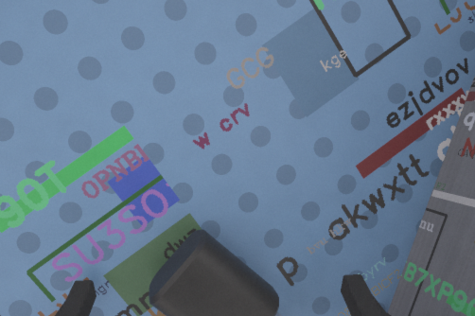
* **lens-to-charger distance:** 10 centimeters.
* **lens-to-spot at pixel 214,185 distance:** 11 centimeters.
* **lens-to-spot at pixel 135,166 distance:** 11 centimeters.
